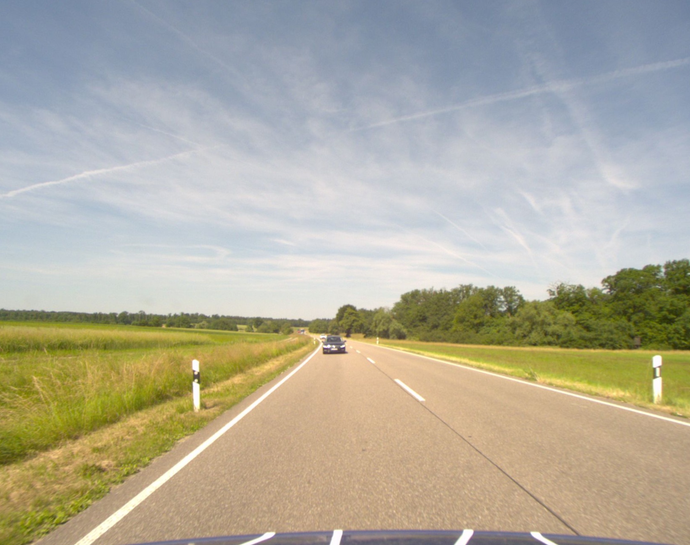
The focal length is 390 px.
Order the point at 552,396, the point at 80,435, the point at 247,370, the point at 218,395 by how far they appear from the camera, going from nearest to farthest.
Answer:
1. the point at 80,435
2. the point at 552,396
3. the point at 218,395
4. the point at 247,370

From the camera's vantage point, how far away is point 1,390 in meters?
7.78

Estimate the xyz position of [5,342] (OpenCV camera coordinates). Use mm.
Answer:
(-13678, 2834, 15096)

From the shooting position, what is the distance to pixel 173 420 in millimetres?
6855

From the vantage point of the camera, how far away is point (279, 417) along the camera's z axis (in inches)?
293

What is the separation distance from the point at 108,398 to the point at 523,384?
11.4 meters

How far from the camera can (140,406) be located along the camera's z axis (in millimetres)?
8020

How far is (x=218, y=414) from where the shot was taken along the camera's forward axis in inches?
305

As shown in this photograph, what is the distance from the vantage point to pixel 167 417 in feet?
24.1

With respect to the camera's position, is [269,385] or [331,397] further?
[269,385]

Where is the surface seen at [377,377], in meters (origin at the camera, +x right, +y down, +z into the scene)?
(1.19, 3.86, 13.66)

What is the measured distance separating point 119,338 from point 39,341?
239 inches

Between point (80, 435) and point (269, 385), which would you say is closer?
point (80, 435)

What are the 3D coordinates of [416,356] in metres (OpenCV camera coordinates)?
(4.83, 5.68, 25.37)

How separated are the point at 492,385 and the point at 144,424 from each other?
9645mm

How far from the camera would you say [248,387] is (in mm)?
11926

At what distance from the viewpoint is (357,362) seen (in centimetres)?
2100

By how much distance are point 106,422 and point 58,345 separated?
1473 cm

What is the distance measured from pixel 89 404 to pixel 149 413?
1540 millimetres

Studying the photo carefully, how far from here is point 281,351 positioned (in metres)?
29.0

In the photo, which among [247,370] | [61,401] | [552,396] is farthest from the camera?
[247,370]

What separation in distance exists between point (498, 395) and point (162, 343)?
2578 cm

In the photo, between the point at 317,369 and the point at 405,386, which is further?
the point at 317,369
